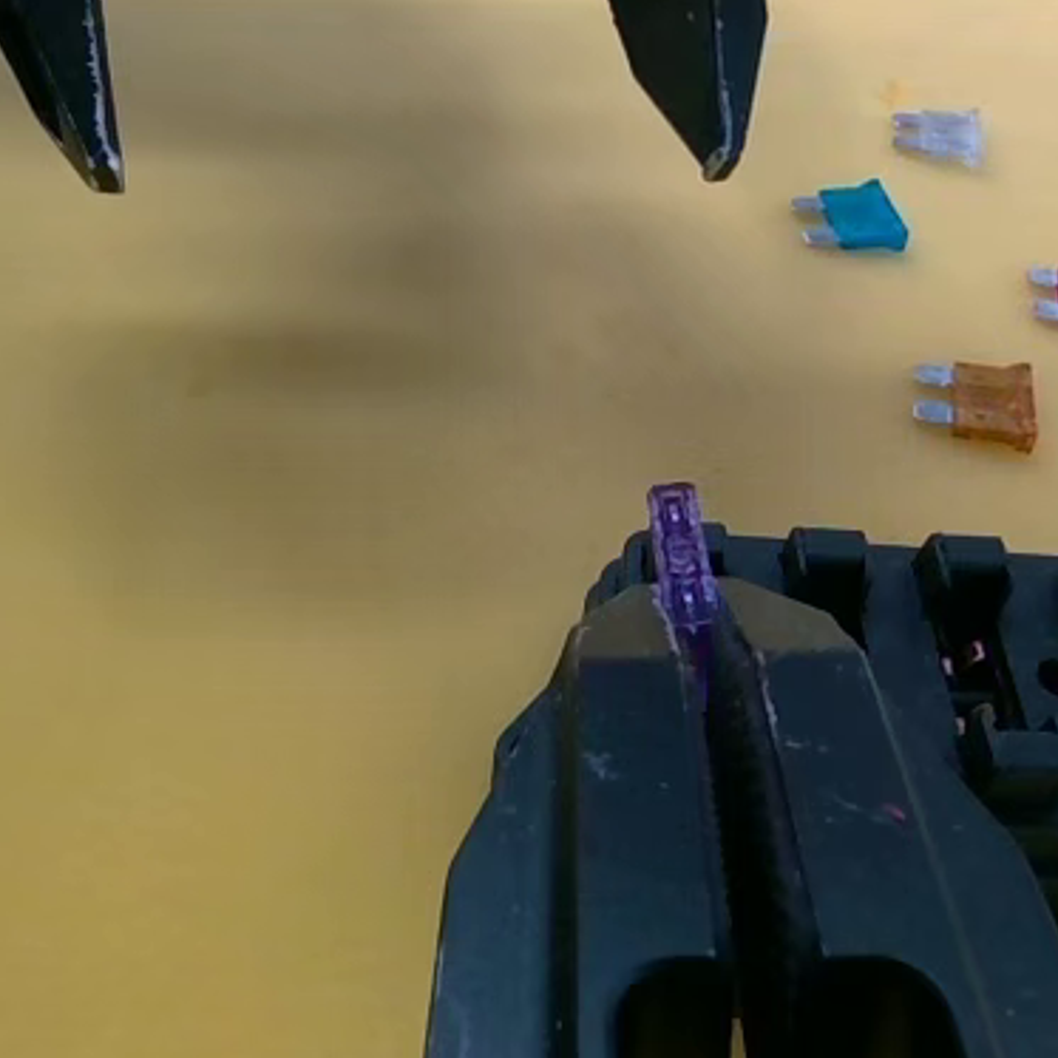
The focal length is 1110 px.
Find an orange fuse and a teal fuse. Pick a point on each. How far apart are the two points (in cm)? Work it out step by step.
Orange fuse: at (974, 404), depth ≈ 16.8 cm
Teal fuse: at (852, 216), depth ≈ 19.6 cm
Gap across the image ≈ 3.8 cm
Depth gap = 19.6 − 16.8 = 2.8 cm
Straight-line distance = √(gap across the image² + depth gap²) = √(3.8² + 2.8²) = 4.7 cm
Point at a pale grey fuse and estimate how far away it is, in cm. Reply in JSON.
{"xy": [937, 131], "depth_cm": 21.8}
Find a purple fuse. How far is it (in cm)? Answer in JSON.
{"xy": [679, 554], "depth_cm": 10.8}
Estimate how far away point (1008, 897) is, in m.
0.06
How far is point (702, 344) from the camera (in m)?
0.17
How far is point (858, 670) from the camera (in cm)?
7.9
